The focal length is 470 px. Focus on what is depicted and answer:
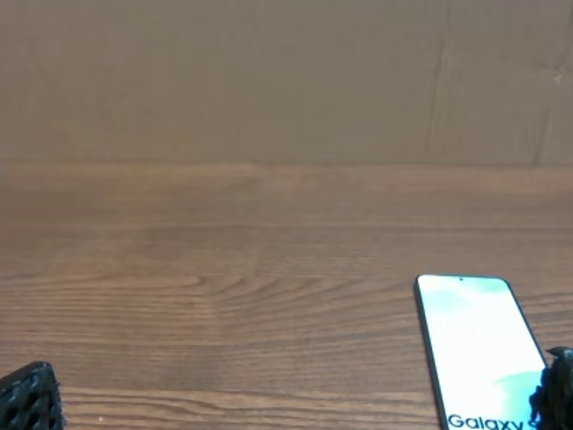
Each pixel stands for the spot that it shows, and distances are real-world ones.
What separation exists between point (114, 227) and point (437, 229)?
32.7 centimetres

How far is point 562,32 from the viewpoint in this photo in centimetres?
53.8

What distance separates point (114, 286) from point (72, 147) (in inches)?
12.08

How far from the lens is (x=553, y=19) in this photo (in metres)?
0.531

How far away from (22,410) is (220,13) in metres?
0.532

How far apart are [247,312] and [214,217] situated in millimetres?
155

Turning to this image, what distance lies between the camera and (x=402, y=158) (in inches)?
24.20

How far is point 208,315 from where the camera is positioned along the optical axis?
1.179 ft

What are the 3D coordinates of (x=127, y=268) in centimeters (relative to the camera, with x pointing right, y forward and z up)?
(-14.2, 41.5, -4.8)

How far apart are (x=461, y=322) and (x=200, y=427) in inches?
7.70

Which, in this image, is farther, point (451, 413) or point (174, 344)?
point (174, 344)

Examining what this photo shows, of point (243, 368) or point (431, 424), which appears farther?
point (243, 368)

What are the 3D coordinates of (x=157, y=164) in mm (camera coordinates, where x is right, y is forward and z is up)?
(-171, 617, 66)

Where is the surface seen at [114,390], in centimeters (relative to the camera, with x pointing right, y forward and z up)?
(-11.1, 29.8, -11.3)

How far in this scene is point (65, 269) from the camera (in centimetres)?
41.4

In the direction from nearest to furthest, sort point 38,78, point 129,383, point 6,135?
1. point 129,383
2. point 38,78
3. point 6,135

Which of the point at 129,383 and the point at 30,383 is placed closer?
the point at 30,383

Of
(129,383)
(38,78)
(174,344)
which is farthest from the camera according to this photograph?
(38,78)

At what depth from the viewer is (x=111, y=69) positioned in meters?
0.571

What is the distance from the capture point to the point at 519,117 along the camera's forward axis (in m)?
0.585

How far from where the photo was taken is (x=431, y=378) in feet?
0.996

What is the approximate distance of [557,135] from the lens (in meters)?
0.595

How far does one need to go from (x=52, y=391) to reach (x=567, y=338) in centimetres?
35.1
